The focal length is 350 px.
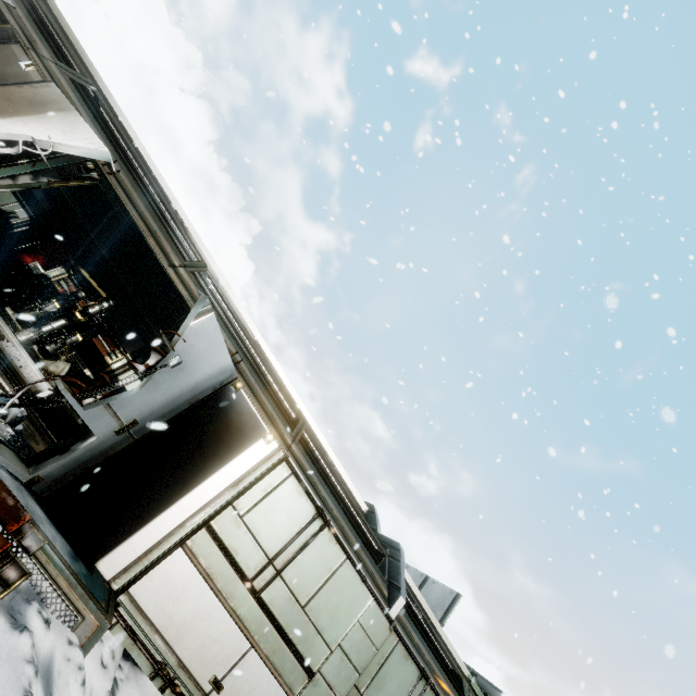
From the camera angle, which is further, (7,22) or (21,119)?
(7,22)

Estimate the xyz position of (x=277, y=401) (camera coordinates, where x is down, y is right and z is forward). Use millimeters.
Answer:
(1190, -1550, 7691)

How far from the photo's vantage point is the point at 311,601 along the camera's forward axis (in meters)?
5.45

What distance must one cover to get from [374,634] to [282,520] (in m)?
2.65

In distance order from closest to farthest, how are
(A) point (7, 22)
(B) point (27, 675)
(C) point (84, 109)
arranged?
(B) point (27, 675)
(A) point (7, 22)
(C) point (84, 109)

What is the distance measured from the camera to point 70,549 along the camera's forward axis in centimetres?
400

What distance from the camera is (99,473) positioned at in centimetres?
452

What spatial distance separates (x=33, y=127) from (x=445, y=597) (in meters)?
18.1

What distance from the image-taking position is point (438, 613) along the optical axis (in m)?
13.8

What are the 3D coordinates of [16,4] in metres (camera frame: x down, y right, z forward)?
(-5.25, -5.06, 5.32)

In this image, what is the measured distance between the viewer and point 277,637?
512cm

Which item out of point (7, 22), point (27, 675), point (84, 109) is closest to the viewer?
point (27, 675)

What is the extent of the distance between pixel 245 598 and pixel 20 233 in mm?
13655

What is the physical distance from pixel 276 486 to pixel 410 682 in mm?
4313

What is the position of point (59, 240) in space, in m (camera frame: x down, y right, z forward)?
(-4.01, -10.81, 13.02)

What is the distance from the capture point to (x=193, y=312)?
4586 mm

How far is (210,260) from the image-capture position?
8.66 m

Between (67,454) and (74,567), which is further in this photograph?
(67,454)

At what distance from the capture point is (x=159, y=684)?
4.35 m

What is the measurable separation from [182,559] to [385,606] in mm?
3928

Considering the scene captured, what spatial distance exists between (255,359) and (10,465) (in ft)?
13.5

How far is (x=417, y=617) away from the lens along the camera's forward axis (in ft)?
27.1

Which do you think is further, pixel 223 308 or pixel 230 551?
pixel 223 308
